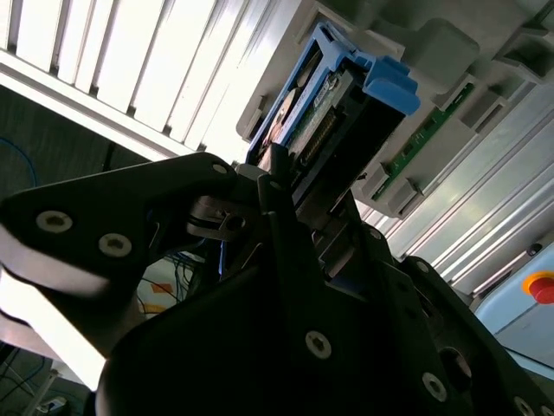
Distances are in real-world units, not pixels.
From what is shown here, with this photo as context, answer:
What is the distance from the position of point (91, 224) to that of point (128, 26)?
301mm

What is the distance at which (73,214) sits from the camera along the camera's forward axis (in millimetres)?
75

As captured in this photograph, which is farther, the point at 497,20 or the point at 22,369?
the point at 22,369

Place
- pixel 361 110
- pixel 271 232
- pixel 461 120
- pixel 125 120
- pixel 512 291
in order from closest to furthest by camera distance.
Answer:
pixel 271 232, pixel 361 110, pixel 461 120, pixel 125 120, pixel 512 291

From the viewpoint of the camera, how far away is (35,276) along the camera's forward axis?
68 millimetres

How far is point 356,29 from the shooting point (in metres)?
0.289

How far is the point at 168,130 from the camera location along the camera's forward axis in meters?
0.361

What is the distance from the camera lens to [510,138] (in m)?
0.338

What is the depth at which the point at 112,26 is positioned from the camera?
30.8 cm

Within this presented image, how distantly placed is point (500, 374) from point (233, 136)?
312 millimetres

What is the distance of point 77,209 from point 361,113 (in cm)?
9.2

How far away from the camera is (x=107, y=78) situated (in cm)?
33.4

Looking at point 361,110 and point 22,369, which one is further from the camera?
point 22,369

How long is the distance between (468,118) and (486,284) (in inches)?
9.57

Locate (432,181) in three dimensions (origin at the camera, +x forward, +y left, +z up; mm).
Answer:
(364, -167, 26)

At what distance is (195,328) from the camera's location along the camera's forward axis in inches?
2.60

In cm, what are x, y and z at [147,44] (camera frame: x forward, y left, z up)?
(31.5, 11.9, 14.9)

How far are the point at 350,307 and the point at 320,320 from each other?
0.054 ft

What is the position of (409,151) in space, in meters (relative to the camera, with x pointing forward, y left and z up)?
(0.328, -0.129, 0.052)

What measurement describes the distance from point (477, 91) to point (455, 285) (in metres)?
0.255

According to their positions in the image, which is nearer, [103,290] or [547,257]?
[103,290]

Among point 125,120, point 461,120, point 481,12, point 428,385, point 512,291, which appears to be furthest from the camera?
point 512,291

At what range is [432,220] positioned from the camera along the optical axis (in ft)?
1.296
